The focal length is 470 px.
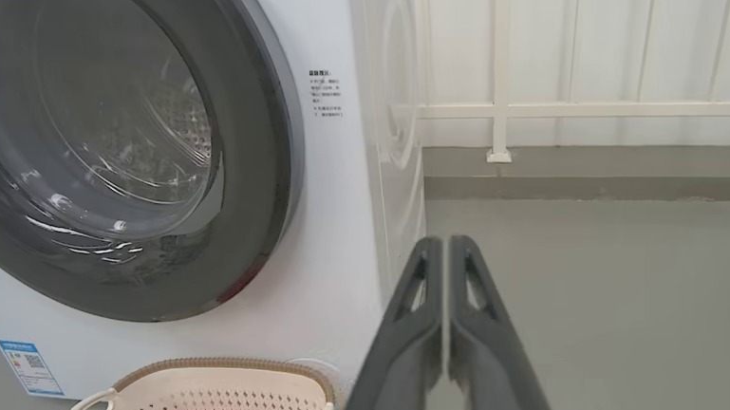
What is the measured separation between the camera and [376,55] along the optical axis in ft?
1.770

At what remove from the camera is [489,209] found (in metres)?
1.321

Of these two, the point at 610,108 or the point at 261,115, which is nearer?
the point at 261,115

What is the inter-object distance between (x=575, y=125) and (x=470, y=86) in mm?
382

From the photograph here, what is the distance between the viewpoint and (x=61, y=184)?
657 mm

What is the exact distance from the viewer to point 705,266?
0.946 metres

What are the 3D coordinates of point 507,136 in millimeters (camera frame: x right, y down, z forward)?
(483, -238, 1557)

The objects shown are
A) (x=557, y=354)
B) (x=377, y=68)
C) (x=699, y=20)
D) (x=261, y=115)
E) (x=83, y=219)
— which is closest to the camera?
(x=261, y=115)

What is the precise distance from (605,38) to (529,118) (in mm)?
339

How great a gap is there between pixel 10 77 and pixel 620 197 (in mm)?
1343

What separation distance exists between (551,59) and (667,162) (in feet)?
1.589

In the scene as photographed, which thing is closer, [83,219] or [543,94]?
[83,219]

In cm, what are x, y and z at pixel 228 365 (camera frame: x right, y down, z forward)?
(-18.7, 22.1, 66.2)

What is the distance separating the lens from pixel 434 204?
137.1 centimetres

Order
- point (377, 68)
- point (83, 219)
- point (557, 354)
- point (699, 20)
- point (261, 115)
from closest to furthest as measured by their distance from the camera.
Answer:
point (261, 115), point (377, 68), point (83, 219), point (557, 354), point (699, 20)

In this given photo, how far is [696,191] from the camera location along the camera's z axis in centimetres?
120.6

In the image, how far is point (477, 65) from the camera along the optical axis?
1.466 metres

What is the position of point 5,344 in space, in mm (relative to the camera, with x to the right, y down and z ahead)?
(-553, 215, 775)

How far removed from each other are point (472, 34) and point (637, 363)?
1075mm

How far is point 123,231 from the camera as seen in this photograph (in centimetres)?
64.0

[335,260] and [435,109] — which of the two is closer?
[335,260]

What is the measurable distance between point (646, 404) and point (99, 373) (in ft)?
2.762

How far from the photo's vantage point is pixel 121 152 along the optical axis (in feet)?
2.042
